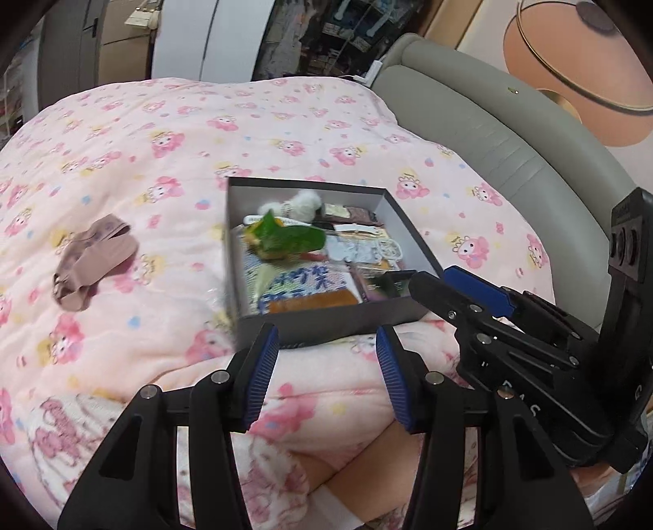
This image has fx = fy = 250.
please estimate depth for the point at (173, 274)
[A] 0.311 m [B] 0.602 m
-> A
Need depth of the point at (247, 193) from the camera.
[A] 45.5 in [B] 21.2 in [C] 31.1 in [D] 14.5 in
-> D
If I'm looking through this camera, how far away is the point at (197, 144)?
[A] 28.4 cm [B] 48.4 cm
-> B
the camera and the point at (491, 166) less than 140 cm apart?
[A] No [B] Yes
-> B
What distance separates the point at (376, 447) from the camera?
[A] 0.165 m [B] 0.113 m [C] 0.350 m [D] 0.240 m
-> D
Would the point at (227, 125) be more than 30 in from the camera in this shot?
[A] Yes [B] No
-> B
